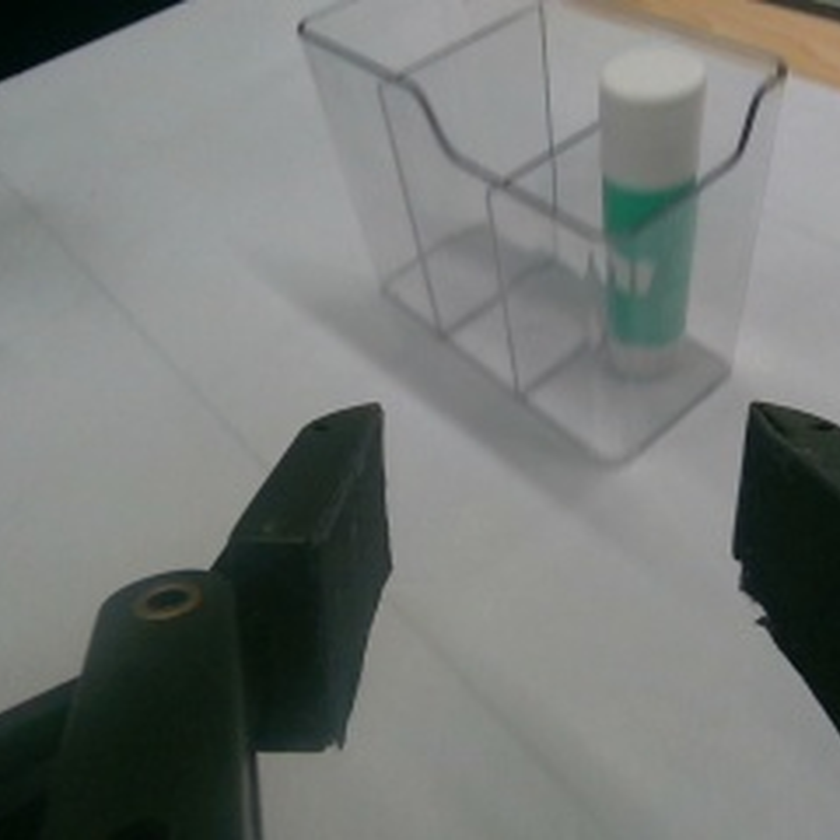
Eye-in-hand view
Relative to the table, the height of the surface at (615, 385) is thirty-seven millimetres.
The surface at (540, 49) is eighty-three millimetres above the table.
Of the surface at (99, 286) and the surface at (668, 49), the surface at (99, 286) is lower.
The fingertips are ninety-nine millimetres off the table.
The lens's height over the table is one hundred ninety-one millimetres.
